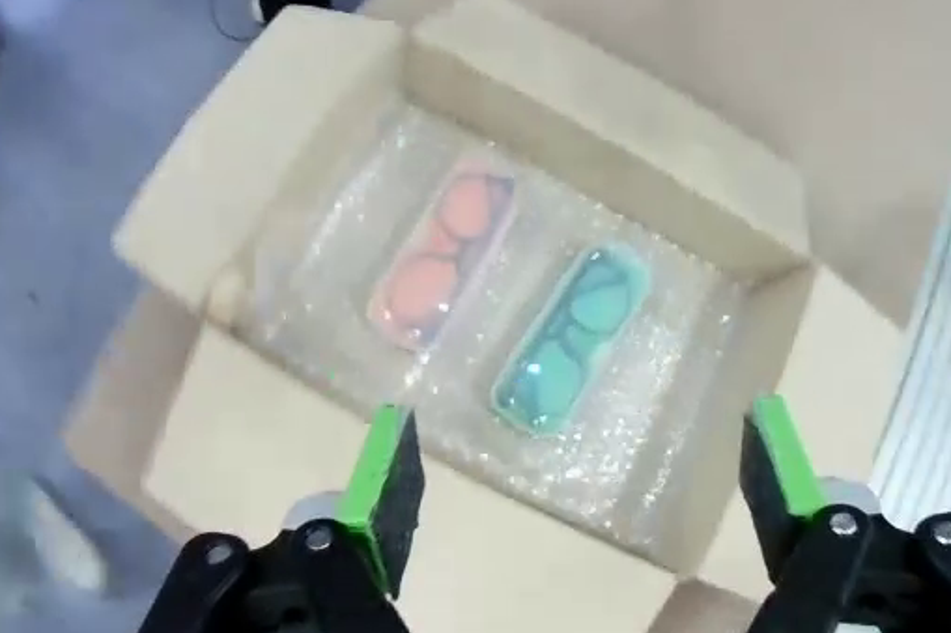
The mint green case measures 55 millimetres across.
As for the cardboard box at column 505, row 576 and the mint green case, the farther away is the mint green case.
The actual length of the mint green case is close to 163 millimetres.
